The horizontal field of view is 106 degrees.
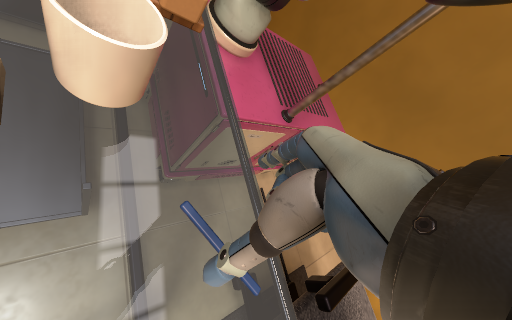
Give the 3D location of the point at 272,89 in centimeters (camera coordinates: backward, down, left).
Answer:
(-69.5, -25.2, -5.9)

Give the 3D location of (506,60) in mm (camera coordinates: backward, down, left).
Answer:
(-1066, -546, -1375)

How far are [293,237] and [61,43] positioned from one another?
0.711 ft

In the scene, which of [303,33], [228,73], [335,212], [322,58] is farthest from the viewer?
[303,33]

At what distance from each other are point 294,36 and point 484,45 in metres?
1.481

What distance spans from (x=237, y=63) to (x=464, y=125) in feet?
4.761

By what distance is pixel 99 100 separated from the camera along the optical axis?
19.6 centimetres

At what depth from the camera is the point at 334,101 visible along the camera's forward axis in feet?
5.838

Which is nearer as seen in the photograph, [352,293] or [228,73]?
[228,73]

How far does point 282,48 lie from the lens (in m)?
0.895

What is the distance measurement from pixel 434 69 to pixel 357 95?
0.481 metres

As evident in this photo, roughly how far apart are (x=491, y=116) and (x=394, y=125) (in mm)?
461

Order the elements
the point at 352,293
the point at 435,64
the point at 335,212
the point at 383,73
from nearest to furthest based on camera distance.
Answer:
the point at 335,212 → the point at 352,293 → the point at 435,64 → the point at 383,73

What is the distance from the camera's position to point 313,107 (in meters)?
0.856

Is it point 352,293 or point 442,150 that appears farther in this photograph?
point 442,150

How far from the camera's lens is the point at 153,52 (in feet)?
0.566

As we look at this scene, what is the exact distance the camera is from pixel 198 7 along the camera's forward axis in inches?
11.86

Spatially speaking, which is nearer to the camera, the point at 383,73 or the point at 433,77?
the point at 433,77

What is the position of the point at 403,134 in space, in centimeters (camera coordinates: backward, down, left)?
(-140.9, -18.5, -106.9)

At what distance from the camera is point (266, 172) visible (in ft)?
4.543

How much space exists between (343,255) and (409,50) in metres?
1.868

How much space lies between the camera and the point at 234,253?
0.326 feet

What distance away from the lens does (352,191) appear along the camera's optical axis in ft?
0.196
